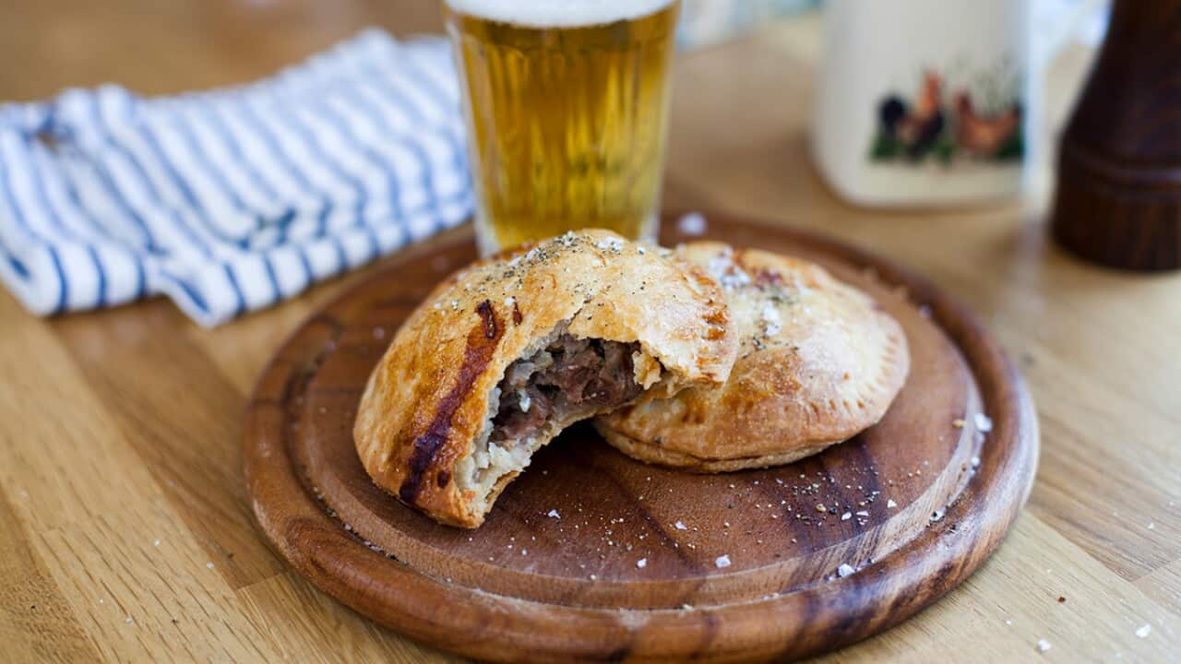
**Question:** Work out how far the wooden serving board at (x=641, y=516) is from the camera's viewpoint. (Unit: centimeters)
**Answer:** I'd say 57 cm.

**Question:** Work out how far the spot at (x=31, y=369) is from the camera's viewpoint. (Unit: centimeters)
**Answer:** I'd say 69 cm.

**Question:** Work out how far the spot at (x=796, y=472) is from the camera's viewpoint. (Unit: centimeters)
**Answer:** I'd say 58 cm.

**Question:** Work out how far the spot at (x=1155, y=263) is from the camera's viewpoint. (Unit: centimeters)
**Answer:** I'd say 73 cm.

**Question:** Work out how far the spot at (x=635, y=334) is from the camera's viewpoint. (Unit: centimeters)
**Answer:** I'd say 56 cm.

